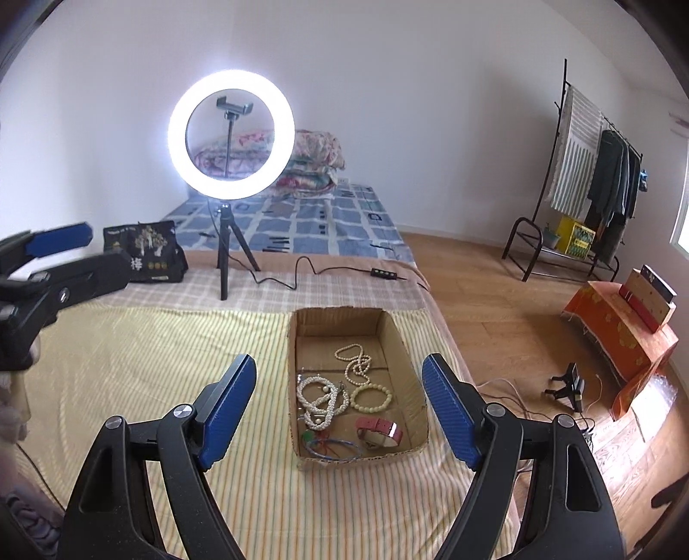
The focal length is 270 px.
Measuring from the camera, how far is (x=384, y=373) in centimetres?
41.6

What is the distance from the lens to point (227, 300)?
53.2 cm

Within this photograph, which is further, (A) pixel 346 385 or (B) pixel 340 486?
(A) pixel 346 385

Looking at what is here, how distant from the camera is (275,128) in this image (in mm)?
391

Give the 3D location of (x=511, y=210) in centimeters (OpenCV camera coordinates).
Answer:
(138.6, -61.0, 174.9)

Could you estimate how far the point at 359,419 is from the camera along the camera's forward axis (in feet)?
0.980

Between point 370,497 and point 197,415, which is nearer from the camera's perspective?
point 197,415

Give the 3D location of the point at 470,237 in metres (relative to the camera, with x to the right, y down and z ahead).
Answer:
(1.042, -0.388, 1.894)

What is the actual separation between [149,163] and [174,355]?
82.8cm

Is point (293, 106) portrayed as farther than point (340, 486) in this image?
Yes

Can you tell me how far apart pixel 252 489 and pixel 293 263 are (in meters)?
0.534

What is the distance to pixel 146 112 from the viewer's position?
0.616 meters

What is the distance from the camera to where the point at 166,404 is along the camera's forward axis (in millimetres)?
309

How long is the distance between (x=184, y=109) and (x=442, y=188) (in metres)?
1.711

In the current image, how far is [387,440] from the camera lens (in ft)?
0.927

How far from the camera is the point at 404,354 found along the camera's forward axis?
385 millimetres

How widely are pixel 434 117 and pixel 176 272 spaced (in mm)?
1686

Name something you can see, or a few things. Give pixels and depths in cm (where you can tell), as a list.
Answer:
- tripod (231, 138)
- black printed bag (144, 252): 50.9 cm
- striped yellow cloth (151, 366): 35.7 cm
- open cardboard box (411, 371): 35.9 cm
- thin pearl necklace (355, 364)
- coiled pearl strand (321, 399)
